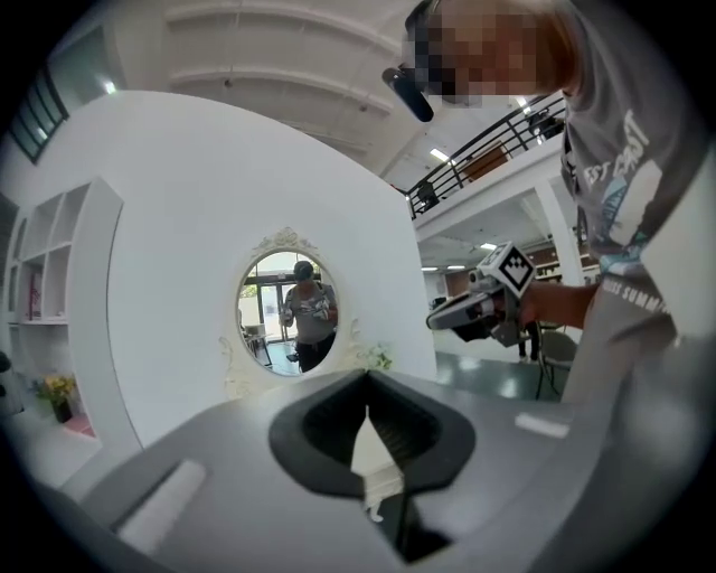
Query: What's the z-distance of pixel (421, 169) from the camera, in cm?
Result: 520.8 centimetres
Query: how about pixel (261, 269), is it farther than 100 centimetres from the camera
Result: No
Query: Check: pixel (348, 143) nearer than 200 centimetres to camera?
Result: No
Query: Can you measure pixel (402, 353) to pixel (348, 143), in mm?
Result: 6587 millimetres
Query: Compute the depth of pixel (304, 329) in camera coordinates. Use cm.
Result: 75.6 centimetres
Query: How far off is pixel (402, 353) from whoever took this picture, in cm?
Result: 100.9 centimetres
